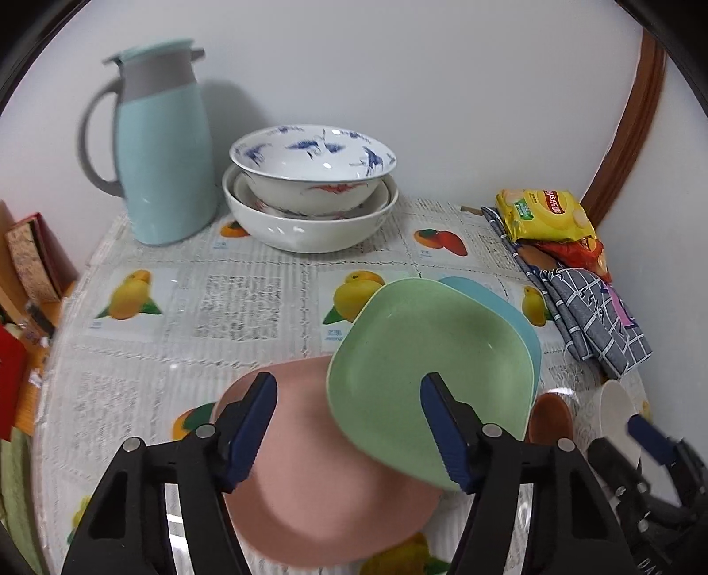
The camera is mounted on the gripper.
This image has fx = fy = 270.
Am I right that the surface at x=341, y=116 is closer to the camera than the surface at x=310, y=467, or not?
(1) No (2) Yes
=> 1
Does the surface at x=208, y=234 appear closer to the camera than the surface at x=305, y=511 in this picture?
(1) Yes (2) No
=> 2
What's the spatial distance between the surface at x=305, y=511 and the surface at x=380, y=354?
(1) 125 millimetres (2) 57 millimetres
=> 1
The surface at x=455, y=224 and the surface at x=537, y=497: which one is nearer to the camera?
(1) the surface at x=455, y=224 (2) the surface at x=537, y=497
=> 2
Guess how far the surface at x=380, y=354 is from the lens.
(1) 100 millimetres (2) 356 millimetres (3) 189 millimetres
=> 3
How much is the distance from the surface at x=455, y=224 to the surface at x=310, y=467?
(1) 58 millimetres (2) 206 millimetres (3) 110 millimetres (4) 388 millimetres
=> 4
